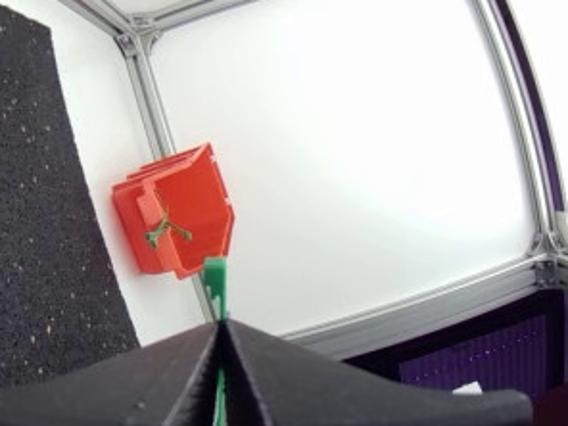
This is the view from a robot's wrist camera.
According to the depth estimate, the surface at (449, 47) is 83.5 cm from the camera.
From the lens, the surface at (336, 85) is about 84.6 cm away.
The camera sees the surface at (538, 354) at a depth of 265.3 cm.
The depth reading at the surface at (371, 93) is 84.8 cm.
